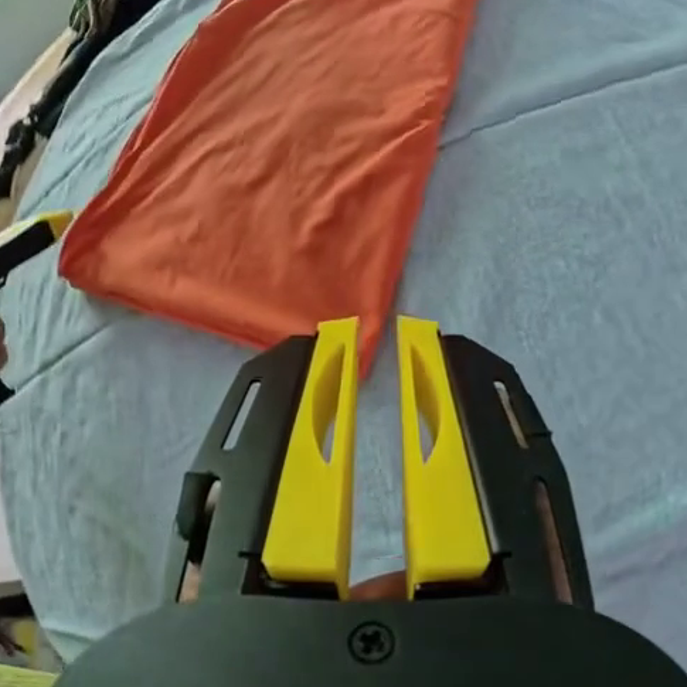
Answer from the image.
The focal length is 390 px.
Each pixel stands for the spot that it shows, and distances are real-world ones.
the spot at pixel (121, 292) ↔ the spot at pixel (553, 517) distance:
11in.
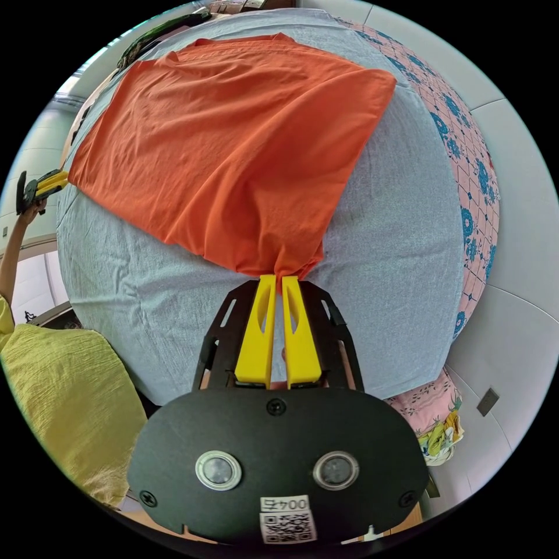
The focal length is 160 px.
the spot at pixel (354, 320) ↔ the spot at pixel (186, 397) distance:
7in.
